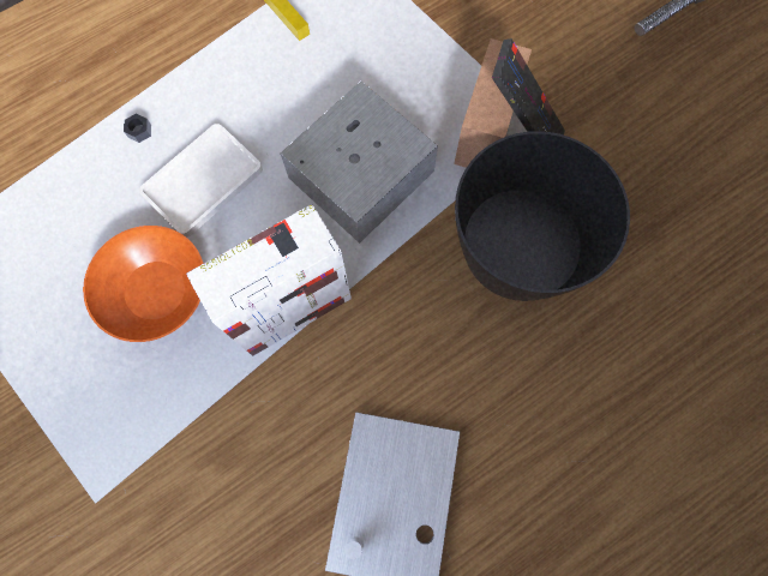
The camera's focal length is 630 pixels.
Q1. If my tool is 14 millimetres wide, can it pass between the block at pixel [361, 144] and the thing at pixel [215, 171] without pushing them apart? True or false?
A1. true

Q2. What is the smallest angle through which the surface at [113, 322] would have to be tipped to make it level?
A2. approximately 47°

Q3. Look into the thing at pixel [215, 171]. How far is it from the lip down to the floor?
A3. approximately 8 millimetres

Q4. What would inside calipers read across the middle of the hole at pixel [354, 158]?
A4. approximately 12 millimetres

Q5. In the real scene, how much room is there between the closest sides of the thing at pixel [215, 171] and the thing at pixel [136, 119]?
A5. approximately 46 millimetres

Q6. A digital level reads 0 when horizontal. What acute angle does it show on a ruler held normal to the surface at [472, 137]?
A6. approximately 0°

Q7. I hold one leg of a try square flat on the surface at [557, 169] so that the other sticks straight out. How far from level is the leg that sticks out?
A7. approximately 11°

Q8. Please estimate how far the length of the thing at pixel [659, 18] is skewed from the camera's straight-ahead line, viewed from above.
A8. approximately 56°

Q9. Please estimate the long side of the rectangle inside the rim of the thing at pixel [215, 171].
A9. approximately 109 millimetres

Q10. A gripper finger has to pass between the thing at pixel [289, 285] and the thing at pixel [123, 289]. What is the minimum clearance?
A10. approximately 26 millimetres

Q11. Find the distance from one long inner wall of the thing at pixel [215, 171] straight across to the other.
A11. approximately 69 millimetres

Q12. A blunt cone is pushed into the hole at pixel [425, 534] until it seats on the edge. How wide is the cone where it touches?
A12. approximately 17 millimetres

